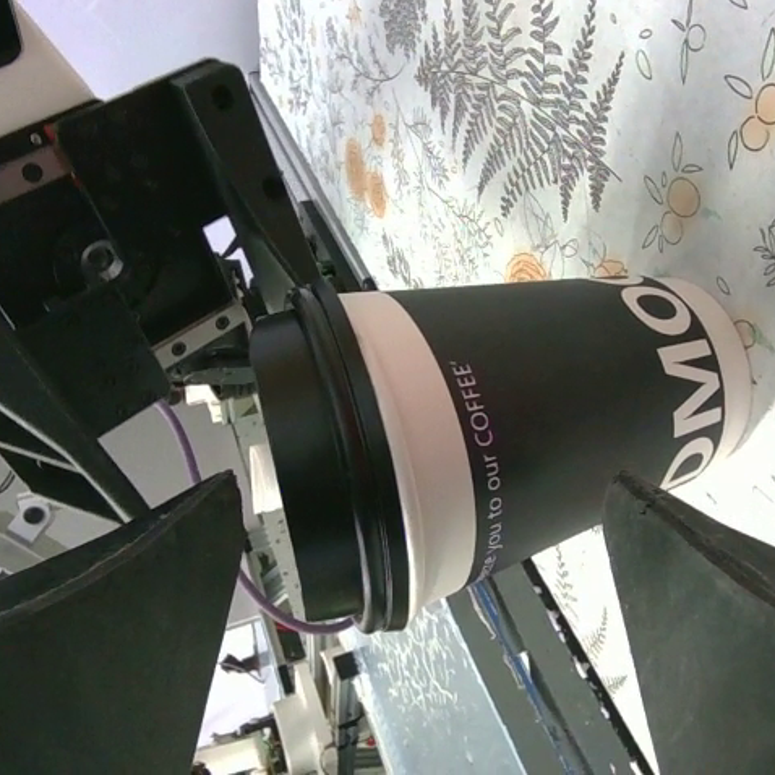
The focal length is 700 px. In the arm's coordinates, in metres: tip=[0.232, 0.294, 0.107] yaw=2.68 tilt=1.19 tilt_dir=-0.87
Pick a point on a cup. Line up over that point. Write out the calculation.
Cup: pixel (464, 402)
Spot straight below the gripper: (422, 480)
Offset right in the image ~ -0.005 m, after correcting for the viewing angle (in raw pixels, the point is right of the landing spot)
Offset up in the image ~ 0.014 m
Image right, in the arm's axes = (cos(yaw), sin(yaw)) = (cos(2.68), sin(2.68)) = (-0.895, 0.445)
Image up, in the arm's axes = (-sin(yaw), cos(yaw)) = (-0.445, -0.895)
Move = offset right * image right + offset up * image up = -0.005 * (-0.895, 0.445) + 0.014 * (-0.445, -0.895) = (-0.002, -0.015) m
New position = tip + move = (0.232, 0.294) + (-0.002, -0.015) = (0.230, 0.279) m
Length of the move = sqrt((-0.002)**2 + (-0.015)**2) = 0.015 m
Already lined up (within 0.02 m)? 0.015 < 0.02, so yes
